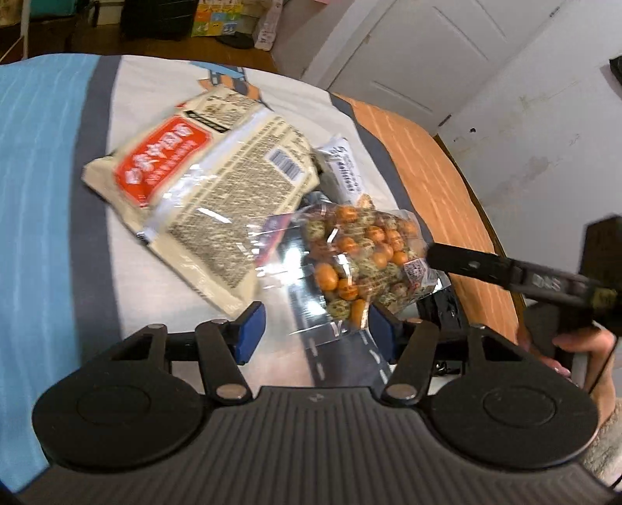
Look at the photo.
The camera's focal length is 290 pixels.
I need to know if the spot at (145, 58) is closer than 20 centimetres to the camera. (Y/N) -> N
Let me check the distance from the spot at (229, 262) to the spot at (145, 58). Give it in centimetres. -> Around 32.2 centimetres
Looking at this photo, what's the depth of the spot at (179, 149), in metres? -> Around 0.180 metres
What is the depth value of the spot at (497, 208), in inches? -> Around 53.9 inches
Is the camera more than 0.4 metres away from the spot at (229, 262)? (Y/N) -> N
